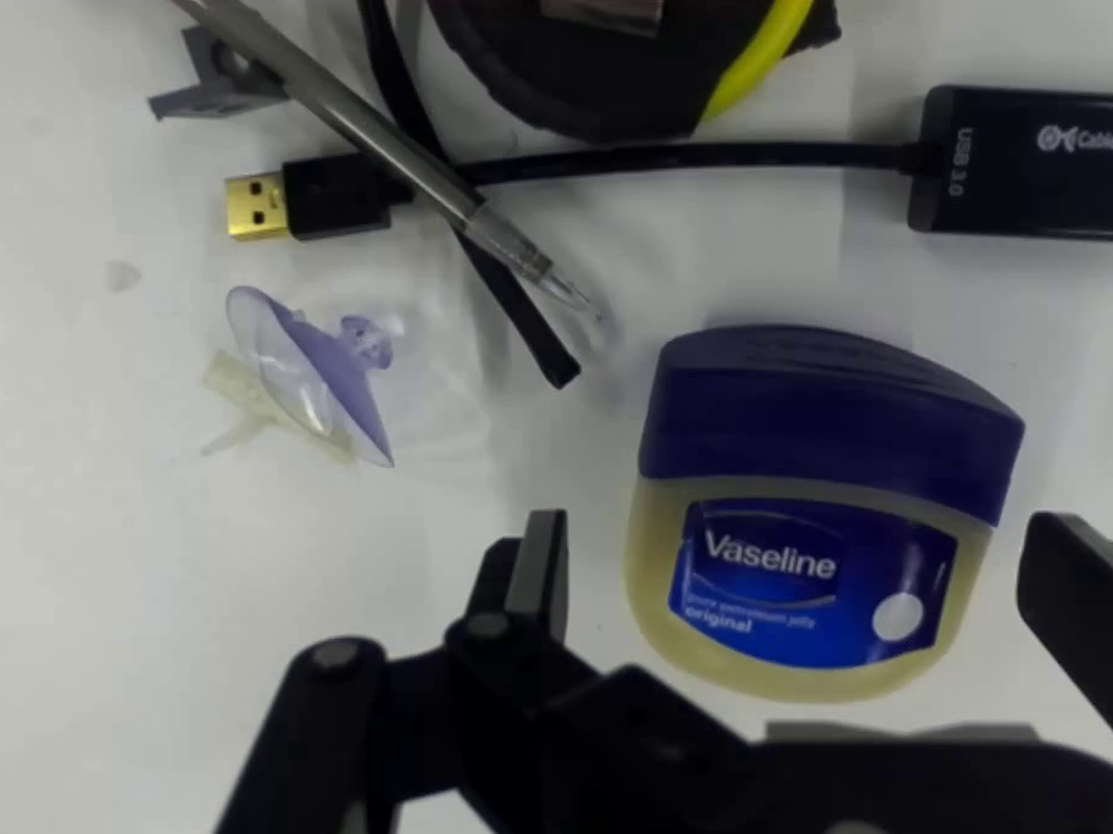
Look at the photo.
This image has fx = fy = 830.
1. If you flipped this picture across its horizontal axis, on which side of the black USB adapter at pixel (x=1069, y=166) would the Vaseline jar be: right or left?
left
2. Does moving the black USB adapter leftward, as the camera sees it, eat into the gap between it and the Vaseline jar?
yes
